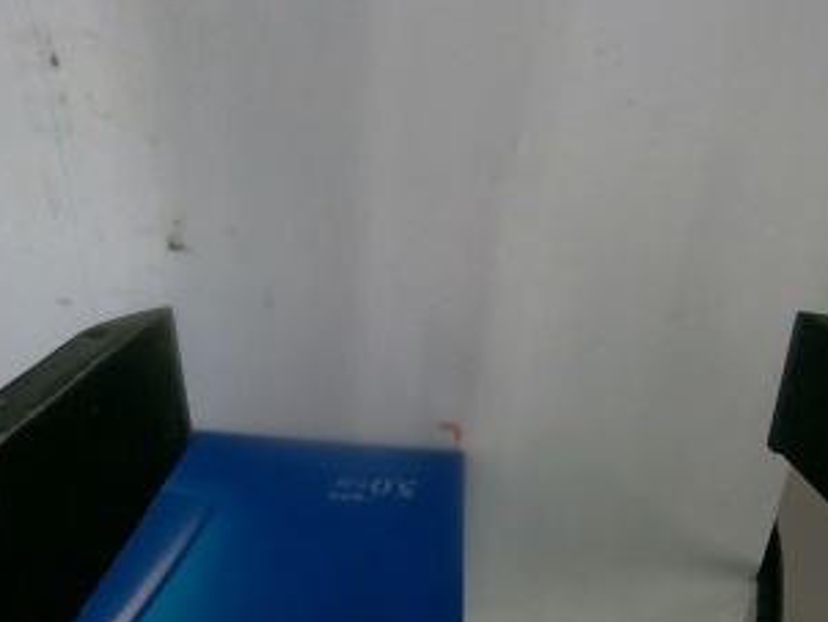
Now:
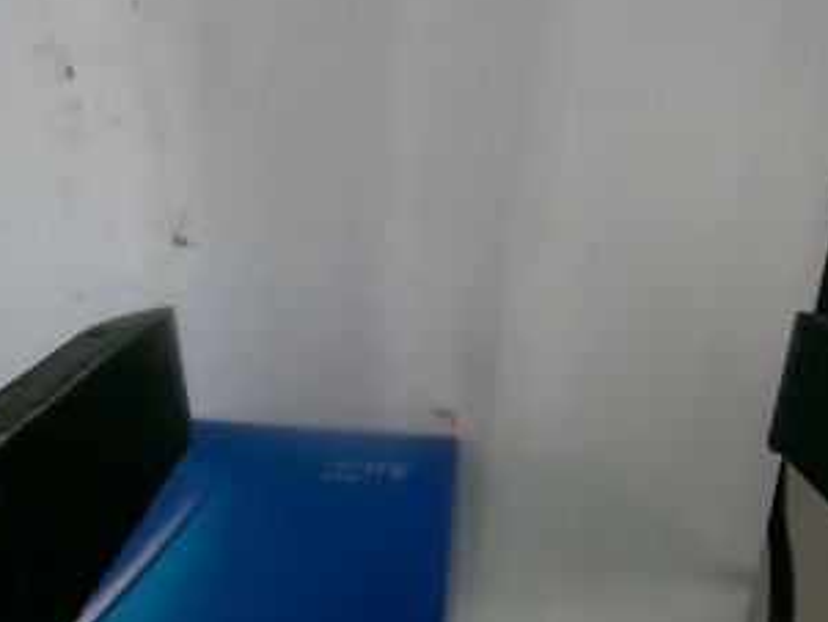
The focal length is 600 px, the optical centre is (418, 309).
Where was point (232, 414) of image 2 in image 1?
[228, 424]
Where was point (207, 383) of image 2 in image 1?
[204, 391]
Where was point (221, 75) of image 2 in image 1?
[222, 70]
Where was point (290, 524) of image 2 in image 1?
[295, 549]
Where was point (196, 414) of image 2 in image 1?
[195, 420]
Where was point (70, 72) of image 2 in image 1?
[55, 61]
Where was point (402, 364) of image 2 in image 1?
[409, 377]
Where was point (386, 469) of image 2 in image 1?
[392, 488]
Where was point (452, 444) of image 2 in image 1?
[458, 458]
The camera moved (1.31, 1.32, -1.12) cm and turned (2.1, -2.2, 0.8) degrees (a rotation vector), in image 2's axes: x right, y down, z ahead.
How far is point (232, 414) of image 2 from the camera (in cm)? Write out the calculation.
Same point in image 1: (228, 424)
Lens distortion: small
With the camera's turn undone = (228, 424) rotated by (-2.1, 2.2, -0.8) degrees = (253, 448)
Disparity in y = 448 - 414 = 34 px
Pixels from centre = 448 - 309 = 139 px
Depth = (focal length * move down - pixels from centre * move ahead) / disparity = (600 * 1.32 - 139 * (-1.12)) / 34 = (792 - (-155.68)) / 34 = 947.68 / 34 = 27.9 cm
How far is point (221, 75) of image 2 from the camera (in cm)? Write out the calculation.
Same point in image 1: (222, 70)
Lens distortion: small
With the camera's turn undone = (222, 70) rotated by (-2.1, 2.2, -0.8) degrees = (247, 100)
Disparity in x = 247 - 221 = 26 px
Pixels from centre = 247 - 418 = -171 px
Depth = (focal length * move right - pixels from centre * move ahead) / disparity = (600 * 1.31 - (-171) * (-1.12)) / 26 = (786 - 191.52) / 26 = 594.48 / 26 = 22.9 cm
